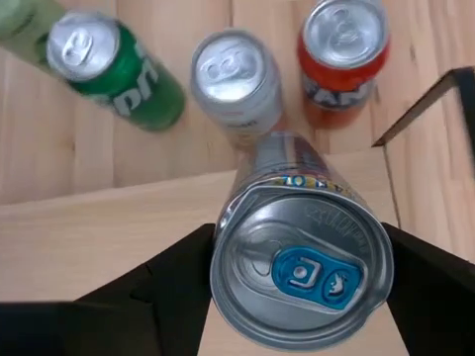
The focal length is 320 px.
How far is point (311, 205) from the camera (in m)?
0.092
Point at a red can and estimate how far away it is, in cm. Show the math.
Position in the image: (344, 36)
Endpoints: (300, 64), (384, 64)
Apparent span = 384 − 300 = 84 px
Actual span ≈ 5.7 cm
Depth = focal length × actual span ÷ apparent span = 320 × 5.7 ÷ 84 = 21.7 cm
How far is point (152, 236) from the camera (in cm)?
28.7
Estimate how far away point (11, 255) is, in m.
0.301
